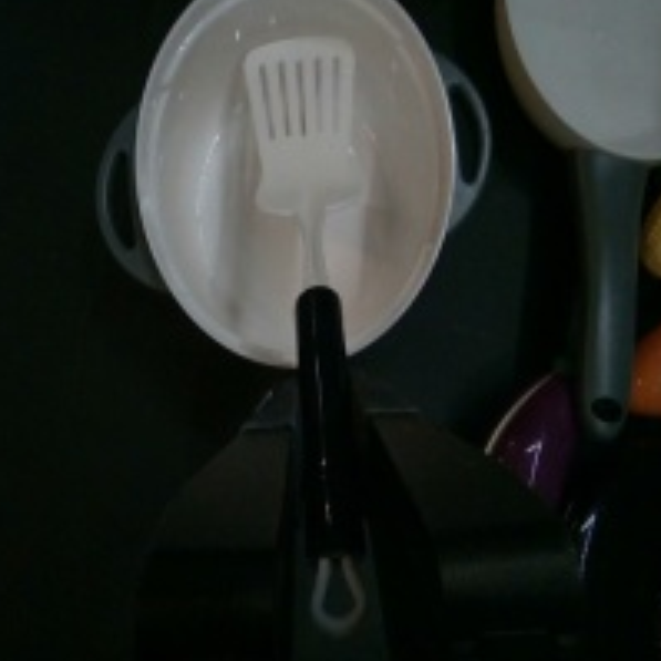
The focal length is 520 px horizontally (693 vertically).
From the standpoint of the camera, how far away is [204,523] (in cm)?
7.9

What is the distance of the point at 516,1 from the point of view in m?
0.234

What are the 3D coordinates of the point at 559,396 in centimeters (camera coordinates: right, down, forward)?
(9.2, 2.0, 21.3)

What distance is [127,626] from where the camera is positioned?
8.51 inches

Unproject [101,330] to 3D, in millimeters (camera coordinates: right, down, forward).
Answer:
(-102, 0, 227)

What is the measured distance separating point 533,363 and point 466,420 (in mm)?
37

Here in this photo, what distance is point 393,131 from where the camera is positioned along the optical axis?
0.704ft

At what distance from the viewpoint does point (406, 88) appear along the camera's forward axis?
203 millimetres

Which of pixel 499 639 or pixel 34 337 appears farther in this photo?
pixel 34 337

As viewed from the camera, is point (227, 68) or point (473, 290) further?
point (473, 290)

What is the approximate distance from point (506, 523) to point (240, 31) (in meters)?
0.176

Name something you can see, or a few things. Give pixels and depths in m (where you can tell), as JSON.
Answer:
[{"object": "small slotted spatula", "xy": [300, 124]}, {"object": "white round bowl", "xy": [622, 38], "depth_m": 0.248}]

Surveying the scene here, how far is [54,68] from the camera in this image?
23.7 centimetres

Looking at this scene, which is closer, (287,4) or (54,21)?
(287,4)

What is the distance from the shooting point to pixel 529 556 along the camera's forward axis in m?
0.074

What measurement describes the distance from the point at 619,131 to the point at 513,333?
7.9cm

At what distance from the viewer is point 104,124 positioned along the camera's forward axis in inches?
9.33

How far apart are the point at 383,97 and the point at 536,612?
17.2cm
